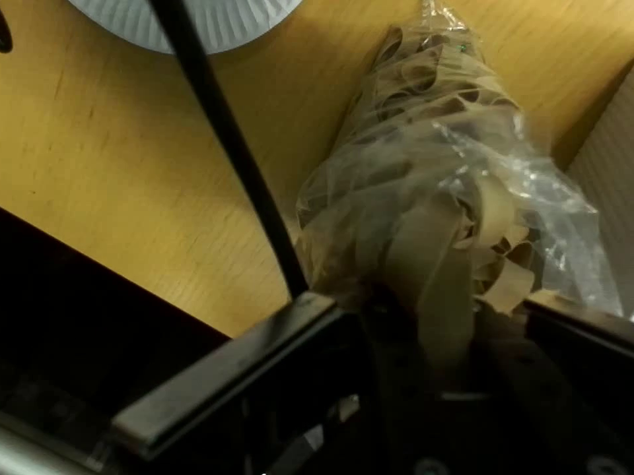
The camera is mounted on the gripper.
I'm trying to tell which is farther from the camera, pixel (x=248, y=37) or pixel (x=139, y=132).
pixel (x=139, y=132)
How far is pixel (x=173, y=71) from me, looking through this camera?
roughly 371 millimetres
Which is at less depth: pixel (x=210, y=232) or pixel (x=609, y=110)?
pixel (x=609, y=110)
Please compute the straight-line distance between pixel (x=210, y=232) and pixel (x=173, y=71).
roughly 148 millimetres
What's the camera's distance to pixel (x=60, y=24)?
roughly 370 millimetres
